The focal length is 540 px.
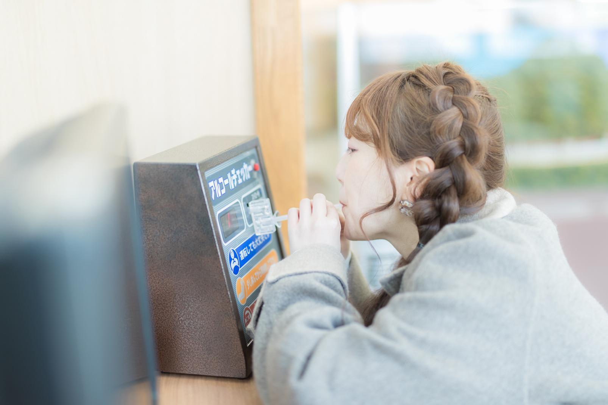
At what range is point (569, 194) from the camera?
3482 millimetres

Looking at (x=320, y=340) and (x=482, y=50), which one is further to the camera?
(x=482, y=50)

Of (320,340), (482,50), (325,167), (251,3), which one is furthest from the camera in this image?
(482,50)

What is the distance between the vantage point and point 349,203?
2.84 feet

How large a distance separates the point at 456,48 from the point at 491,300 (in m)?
2.42

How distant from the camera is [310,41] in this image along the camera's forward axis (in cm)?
169

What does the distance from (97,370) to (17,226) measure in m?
0.09

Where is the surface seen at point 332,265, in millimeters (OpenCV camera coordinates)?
(40, 87, 739)

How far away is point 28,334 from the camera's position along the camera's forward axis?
295mm

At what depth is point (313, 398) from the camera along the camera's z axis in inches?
22.3

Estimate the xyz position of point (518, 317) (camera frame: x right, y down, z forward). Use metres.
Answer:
(0.24, 0.13, 0.61)

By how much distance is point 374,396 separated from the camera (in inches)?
22.5

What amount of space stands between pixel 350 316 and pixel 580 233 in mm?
3301

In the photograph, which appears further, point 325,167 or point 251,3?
point 325,167

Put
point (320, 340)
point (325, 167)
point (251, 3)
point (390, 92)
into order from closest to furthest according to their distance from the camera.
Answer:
point (320, 340) → point (390, 92) → point (251, 3) → point (325, 167)

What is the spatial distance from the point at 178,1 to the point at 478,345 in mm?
828

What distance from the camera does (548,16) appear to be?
3.04 metres

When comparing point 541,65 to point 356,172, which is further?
point 541,65

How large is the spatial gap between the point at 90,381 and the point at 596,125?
3.64 meters

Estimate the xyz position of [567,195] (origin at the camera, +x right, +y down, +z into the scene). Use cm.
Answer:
(172, -4, 349)

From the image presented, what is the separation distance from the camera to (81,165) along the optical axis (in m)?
0.32

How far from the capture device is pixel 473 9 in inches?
106

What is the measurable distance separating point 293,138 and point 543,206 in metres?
2.75
